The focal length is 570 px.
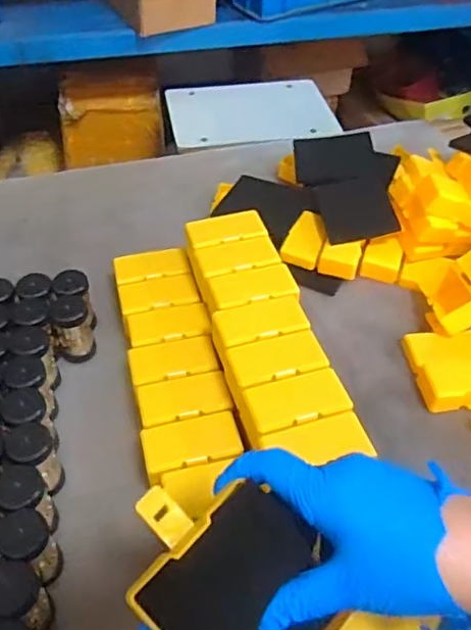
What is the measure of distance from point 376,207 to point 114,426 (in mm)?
427

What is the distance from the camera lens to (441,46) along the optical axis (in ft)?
5.357

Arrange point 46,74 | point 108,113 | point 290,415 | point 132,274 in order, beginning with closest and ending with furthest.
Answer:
point 290,415
point 132,274
point 108,113
point 46,74

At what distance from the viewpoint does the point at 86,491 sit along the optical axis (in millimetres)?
485

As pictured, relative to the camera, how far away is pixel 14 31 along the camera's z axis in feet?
4.087

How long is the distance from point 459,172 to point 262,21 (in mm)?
804

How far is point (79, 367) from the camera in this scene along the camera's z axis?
1.885ft

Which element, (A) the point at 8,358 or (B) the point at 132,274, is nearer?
(A) the point at 8,358

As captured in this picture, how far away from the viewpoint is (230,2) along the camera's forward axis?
1244 millimetres

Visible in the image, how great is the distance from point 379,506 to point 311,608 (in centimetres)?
6.0

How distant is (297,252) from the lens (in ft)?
2.135

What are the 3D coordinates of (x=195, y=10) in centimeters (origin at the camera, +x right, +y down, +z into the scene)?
(-8.6, -64.1, 120.5)

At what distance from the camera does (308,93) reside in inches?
48.97

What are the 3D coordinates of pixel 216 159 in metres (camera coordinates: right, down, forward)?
(-0.026, -0.210, 0.776)

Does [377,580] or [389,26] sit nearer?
[377,580]

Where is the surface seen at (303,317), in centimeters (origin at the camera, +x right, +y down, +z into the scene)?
(6.0, 0.2, 51.9)

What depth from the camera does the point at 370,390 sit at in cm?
55.8

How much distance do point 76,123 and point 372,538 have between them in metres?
1.324

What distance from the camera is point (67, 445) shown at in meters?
0.511

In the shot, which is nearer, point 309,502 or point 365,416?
point 309,502

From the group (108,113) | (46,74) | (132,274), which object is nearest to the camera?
(132,274)

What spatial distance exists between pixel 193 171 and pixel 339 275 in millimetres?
253

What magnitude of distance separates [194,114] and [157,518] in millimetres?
1043
